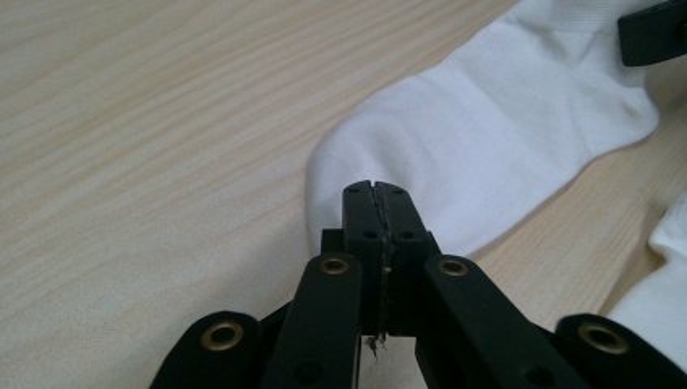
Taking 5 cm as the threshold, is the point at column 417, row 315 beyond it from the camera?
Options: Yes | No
Yes
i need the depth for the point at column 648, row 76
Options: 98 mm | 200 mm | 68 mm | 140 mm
200 mm
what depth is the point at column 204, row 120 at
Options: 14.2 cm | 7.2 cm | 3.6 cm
14.2 cm
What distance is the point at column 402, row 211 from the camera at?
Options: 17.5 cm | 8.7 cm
8.7 cm
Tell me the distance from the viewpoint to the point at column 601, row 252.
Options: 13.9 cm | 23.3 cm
13.9 cm
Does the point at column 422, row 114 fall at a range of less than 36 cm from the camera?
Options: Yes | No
Yes
